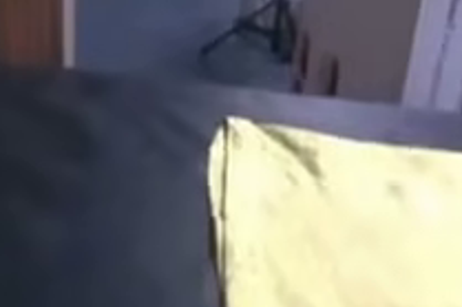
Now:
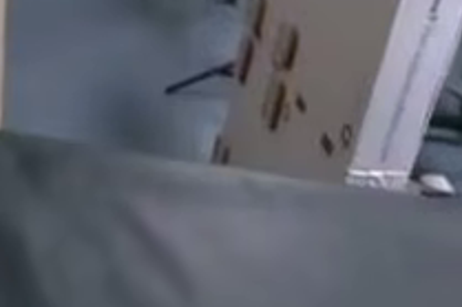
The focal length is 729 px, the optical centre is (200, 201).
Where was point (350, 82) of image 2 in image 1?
[384, 94]
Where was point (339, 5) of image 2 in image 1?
[370, 29]
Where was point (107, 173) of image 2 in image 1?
[146, 91]
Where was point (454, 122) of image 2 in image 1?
out of view
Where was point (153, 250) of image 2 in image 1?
[178, 128]
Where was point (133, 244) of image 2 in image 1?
[163, 124]
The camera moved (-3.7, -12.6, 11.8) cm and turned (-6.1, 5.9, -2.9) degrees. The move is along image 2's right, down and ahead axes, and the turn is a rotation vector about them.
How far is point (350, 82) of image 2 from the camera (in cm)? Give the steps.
Same point in image 1: (384, 94)
Lens distortion: small
Without the rotation = (384, 94) rotated by (6.1, -5.9, 2.9) degrees = (316, 24)
Parallax in y = 24 − 82 = -58 px
Pixels from centre = 24 − 201 = -177 px
Depth = (focal length × move down − pixels from centre × move ahead) / parallax = (729 × (-12.6) − (-177) × 11.8) / (-58) = (-9185.4 − (-2088.6)) / (-58) = -7096.8 / (-58) = 122.4 cm
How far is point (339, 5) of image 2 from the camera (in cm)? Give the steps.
Same point in image 1: (370, 29)
Lens distortion: small
Without the rotation = (370, 29) rotated by (6.1, -5.9, 2.9) degrees = (307, -44)
Parallax in y = -44 − 5 = -49 px
Pixels from centre = -44 − 201 = -245 px
Depth = (focal length × move down − pixels from centre × move ahead) / parallax = (729 × (-12.6) − (-245) × 11.8) / (-49) = (-9185.4 − (-2891)) / (-49) = -6294.4 / (-49) = 128.5 cm
